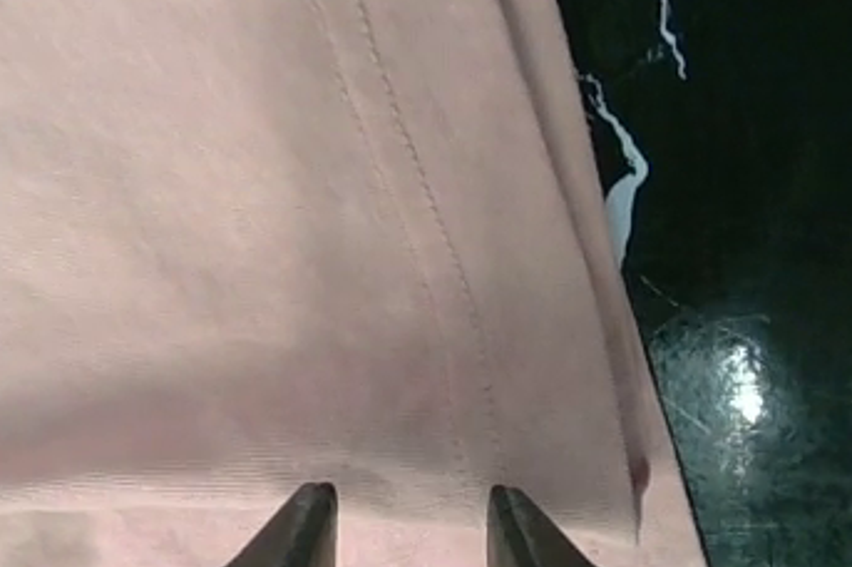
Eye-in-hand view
end effector advance needed to reach the salmon-pink cloth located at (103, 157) (centimetres): 5
lateral move to align with the salmon-pink cloth (centimetres; positive means right): -5
